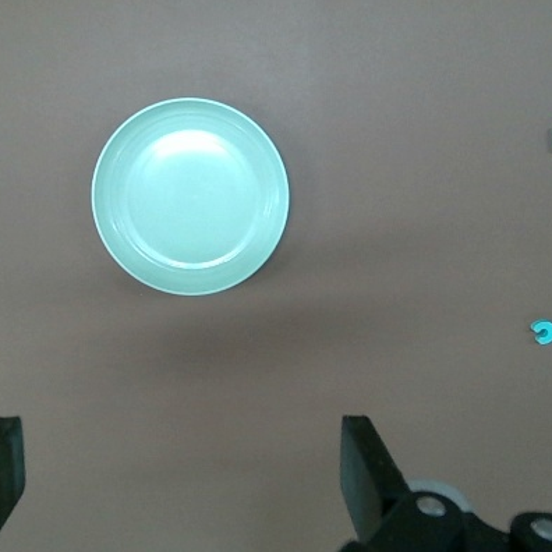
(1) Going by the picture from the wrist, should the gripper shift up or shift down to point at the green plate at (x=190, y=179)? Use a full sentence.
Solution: In the camera picture, the jaws need to travel toward the green plate at (x=190, y=179) by going up.
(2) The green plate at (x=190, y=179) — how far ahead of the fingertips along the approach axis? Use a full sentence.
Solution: Moving straight along its axis, the tool tip reaches the level of the green plate at (x=190, y=179) after 39.3 centimetres.
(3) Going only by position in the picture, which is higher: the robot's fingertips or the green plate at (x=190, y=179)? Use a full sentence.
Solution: The green plate at (x=190, y=179) is higher in the picture.
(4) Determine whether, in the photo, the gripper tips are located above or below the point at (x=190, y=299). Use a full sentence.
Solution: In the photo, the gripper tips are below the point at (x=190, y=299).
